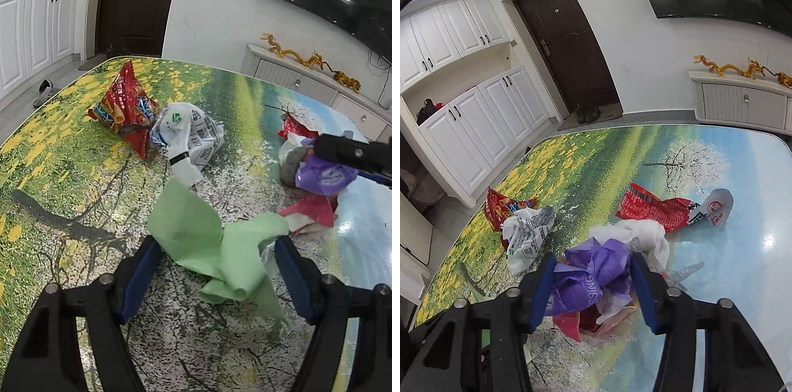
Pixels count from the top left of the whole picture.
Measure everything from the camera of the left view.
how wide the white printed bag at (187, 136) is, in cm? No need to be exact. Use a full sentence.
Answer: The estimated width of the white printed bag at (187, 136) is 6 cm.
